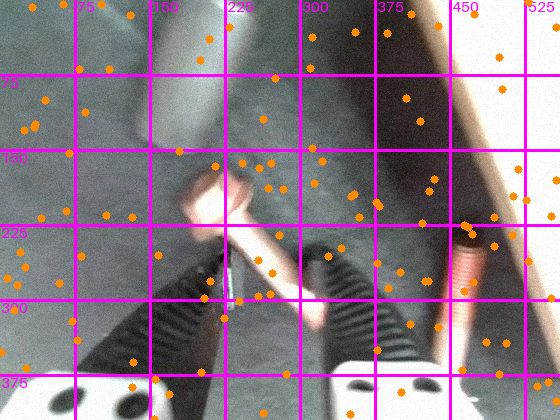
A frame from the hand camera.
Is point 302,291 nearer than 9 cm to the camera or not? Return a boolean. false
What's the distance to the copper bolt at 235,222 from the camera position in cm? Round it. approx. 11 cm
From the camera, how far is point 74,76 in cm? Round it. approx. 10 cm
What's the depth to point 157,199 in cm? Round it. approx. 12 cm
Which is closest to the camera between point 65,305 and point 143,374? point 143,374
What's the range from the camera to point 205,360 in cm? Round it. approx. 10 cm
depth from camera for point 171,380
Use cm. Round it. approx. 8 cm
